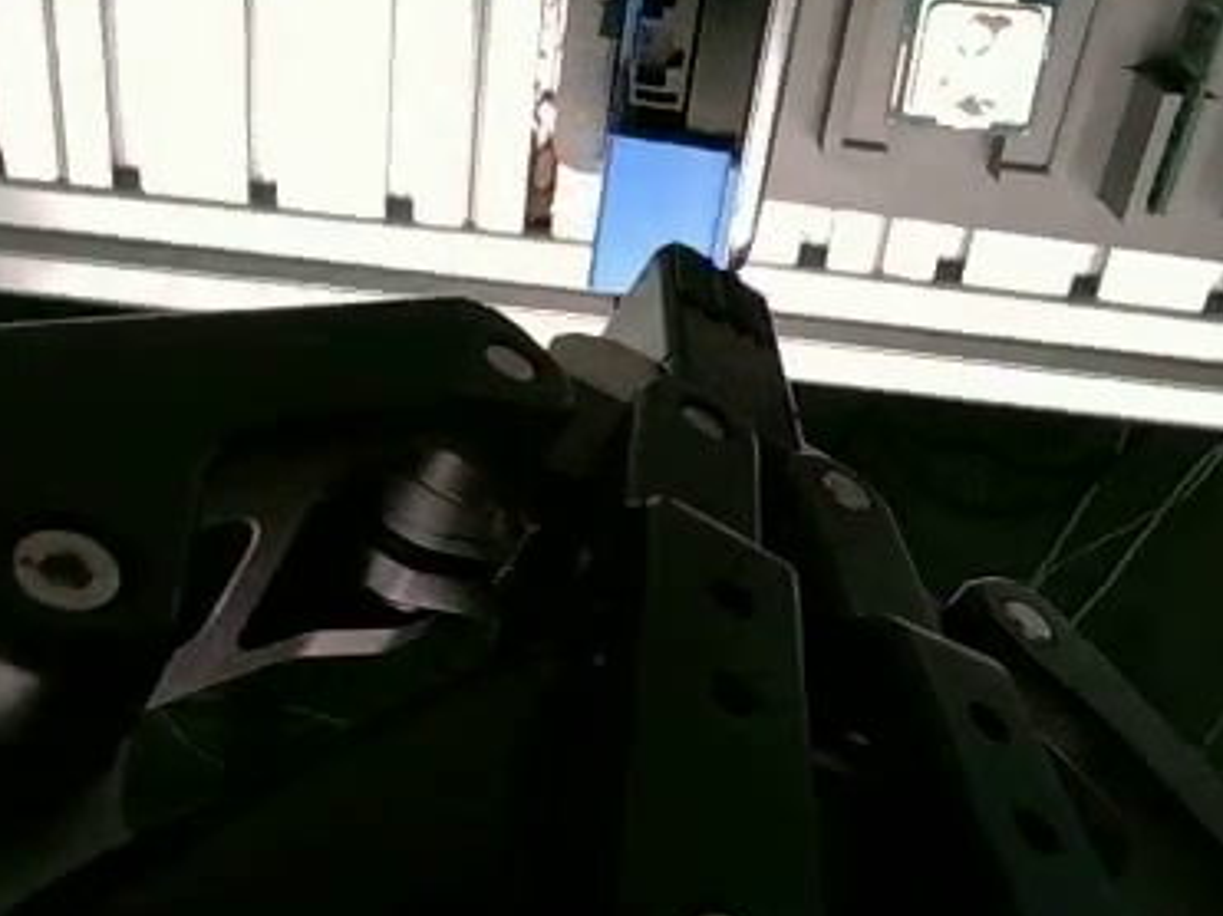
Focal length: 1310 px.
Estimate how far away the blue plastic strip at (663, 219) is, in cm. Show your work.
Actual size: about 1.9 cm
Endpoints: (601, 212), (722, 227)
Size in the image = sqrt((722 - 601)^2 + (227 - 212)^2) = 122 px
Distance from the camera = focal length * actual size / size in the image = 1310 * 1.9 / 122 = 20.4 cm
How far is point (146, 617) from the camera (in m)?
0.074
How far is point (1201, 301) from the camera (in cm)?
37.7
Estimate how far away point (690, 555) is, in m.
0.098
